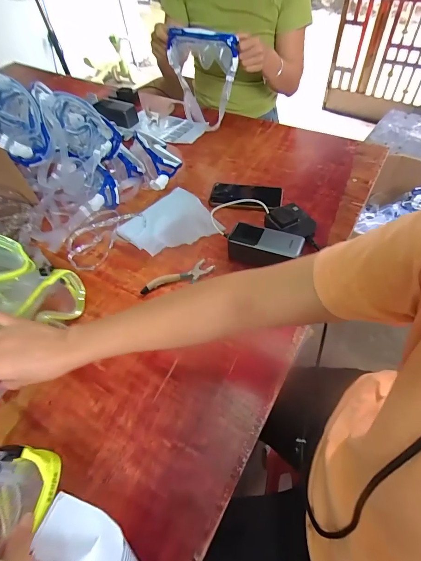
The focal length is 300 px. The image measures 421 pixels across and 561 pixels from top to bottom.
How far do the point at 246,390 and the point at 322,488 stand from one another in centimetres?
15.2

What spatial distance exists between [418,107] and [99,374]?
2.621 m

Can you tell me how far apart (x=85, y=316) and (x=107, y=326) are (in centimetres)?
17.8

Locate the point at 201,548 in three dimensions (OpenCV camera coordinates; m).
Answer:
(-0.008, 0.279, 0.319)

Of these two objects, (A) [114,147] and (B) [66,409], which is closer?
(B) [66,409]

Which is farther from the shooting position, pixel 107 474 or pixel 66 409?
pixel 66 409

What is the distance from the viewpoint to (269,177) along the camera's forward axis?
70.0cm

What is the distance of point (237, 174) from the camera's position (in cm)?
71.5

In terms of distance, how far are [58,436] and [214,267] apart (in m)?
0.338

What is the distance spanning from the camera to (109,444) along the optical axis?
0.395m

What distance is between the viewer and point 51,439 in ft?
1.337

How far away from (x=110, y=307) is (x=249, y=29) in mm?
822

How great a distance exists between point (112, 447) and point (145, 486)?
65 millimetres

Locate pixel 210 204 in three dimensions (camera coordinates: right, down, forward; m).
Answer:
(0.001, -0.168, 0.647)

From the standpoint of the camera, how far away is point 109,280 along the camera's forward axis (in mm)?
562

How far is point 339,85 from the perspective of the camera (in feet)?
7.155

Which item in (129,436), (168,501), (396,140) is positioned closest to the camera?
(168,501)

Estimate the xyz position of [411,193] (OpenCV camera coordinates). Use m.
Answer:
(0.919, -0.401, 1.292)

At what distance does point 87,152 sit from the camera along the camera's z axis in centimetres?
65.8

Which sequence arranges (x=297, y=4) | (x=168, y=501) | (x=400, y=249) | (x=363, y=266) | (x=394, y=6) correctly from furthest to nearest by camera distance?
(x=394, y=6)
(x=297, y=4)
(x=168, y=501)
(x=363, y=266)
(x=400, y=249)

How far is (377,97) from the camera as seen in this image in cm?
210.0

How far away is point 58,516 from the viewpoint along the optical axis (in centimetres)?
30.3

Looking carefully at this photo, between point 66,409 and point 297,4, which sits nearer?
point 66,409
